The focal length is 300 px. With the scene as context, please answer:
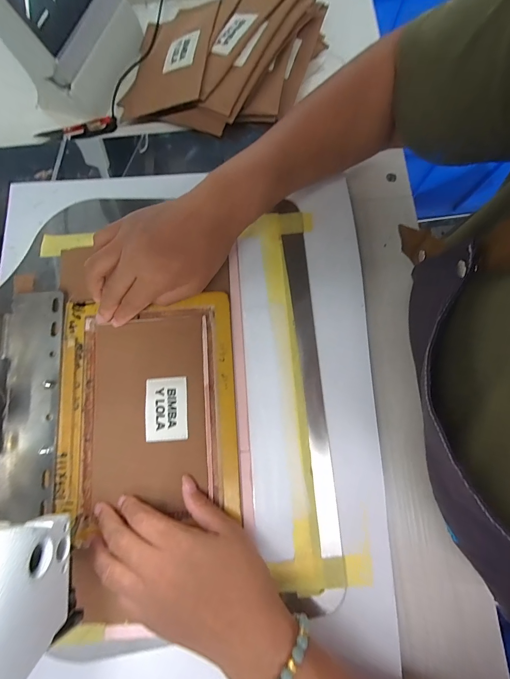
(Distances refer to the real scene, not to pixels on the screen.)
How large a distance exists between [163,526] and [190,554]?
2.9 cm

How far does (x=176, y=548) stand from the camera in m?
0.225

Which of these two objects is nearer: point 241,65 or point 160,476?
point 160,476

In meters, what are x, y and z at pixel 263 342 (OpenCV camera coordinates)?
(0.009, 0.003, 0.300)

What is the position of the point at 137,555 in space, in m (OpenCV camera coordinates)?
(-0.090, 0.166, 0.227)

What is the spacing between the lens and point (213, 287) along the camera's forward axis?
0.310 metres

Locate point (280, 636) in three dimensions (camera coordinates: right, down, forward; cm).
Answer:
(1.8, 20.5, 20.5)

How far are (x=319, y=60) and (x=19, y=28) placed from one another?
34.0cm

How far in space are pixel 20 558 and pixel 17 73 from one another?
52.7cm

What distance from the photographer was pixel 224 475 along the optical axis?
273 millimetres

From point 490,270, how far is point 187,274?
222 millimetres

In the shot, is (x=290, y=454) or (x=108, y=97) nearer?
(x=290, y=454)

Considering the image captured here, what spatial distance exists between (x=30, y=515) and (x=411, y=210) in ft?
1.618

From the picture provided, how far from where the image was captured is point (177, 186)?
339 mm

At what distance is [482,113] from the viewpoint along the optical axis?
0.672ft

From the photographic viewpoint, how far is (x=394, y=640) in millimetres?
250

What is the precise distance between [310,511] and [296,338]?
0.532 feet

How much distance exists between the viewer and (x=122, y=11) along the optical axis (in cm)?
37.0

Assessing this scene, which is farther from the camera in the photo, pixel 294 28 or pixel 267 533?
pixel 294 28

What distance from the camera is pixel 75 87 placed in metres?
0.348

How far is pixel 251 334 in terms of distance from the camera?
0.990 ft
